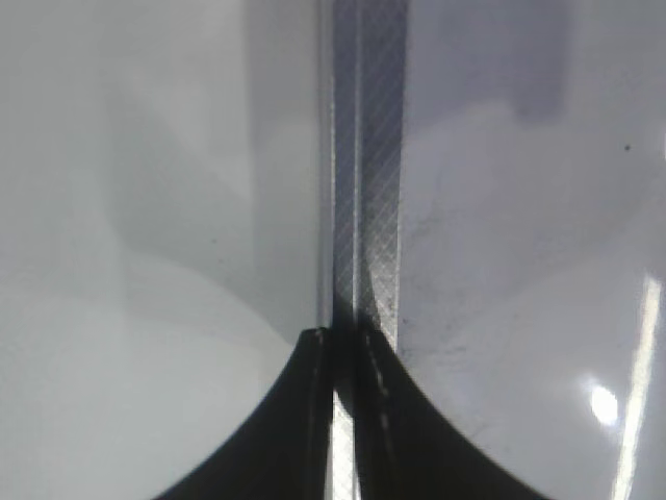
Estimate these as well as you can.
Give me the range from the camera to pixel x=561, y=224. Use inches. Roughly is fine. 5 in
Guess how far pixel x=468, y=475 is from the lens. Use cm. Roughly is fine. 7 cm
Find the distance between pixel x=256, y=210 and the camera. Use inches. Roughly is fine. 5 in
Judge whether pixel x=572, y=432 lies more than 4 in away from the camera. Yes
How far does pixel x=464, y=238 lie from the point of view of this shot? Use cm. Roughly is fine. 13 cm
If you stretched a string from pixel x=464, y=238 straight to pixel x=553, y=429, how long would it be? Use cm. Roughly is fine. 6 cm
